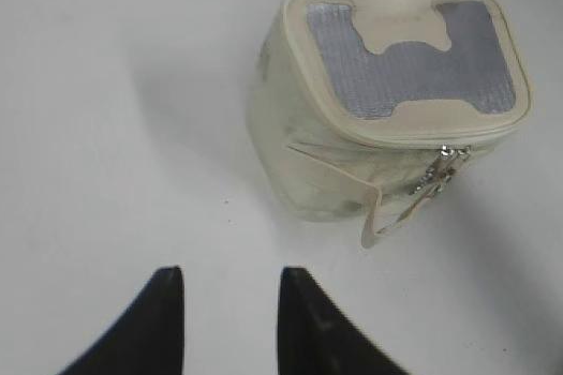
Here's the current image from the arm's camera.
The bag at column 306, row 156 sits 294 mm from the gripper's fingertips.
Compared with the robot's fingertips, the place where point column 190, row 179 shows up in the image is higher.
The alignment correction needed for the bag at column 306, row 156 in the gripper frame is 62 mm right and 68 mm down.
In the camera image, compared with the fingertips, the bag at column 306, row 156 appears higher.
